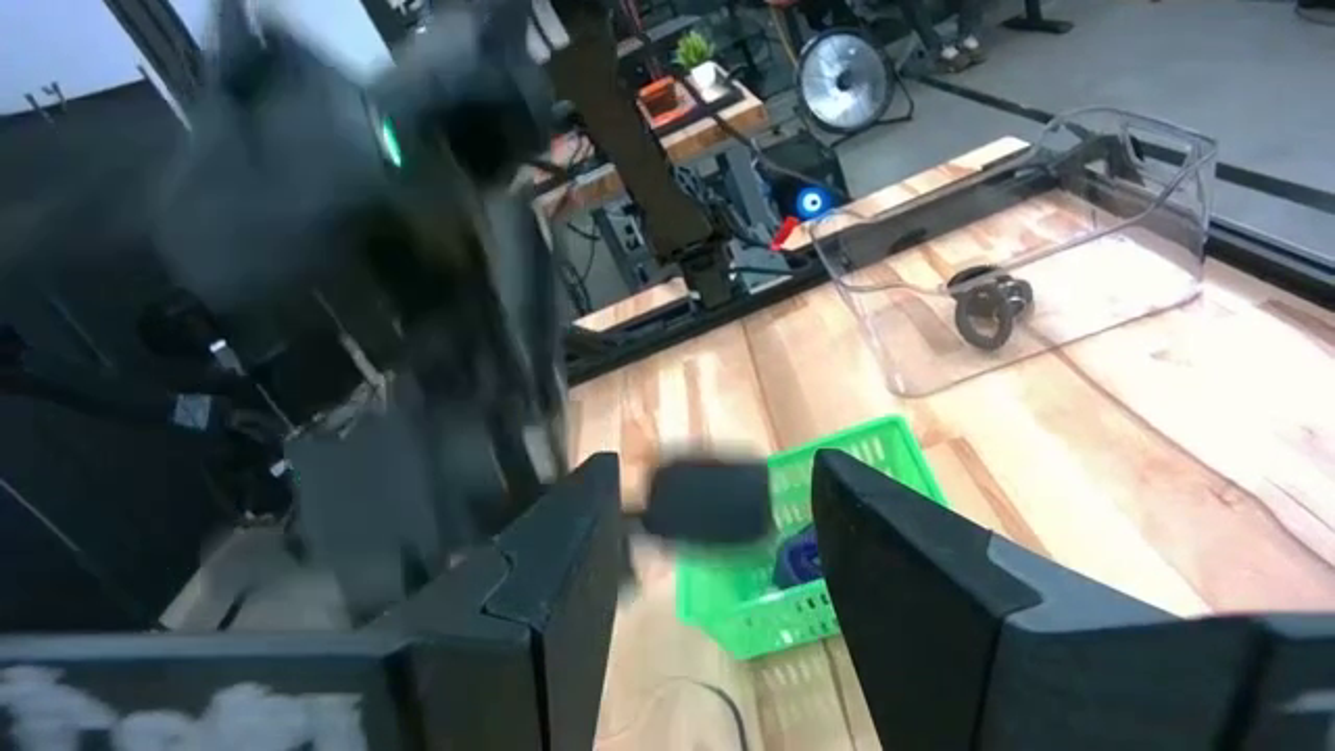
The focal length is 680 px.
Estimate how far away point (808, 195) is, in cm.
218.5
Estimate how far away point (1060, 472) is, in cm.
40.0
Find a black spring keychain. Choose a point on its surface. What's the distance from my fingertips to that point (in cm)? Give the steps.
Where the fingertips would meet: at (729, 487), depth ≈ 10.9 cm
Black spring keychain: at (993, 301), depth ≈ 46.6 cm
Forward = object depth - fingertip depth = 46.6 - 10.9 = 35.7 cm
Right of the fingertips ≈ 21.7 cm
Down from the fingertips ≈ -6.7 cm
Straight-line distance = √(forward² + right² + down²) = √(35.7² + 21.7² + (-6.7)²) = 42.3 cm
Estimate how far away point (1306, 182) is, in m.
1.83
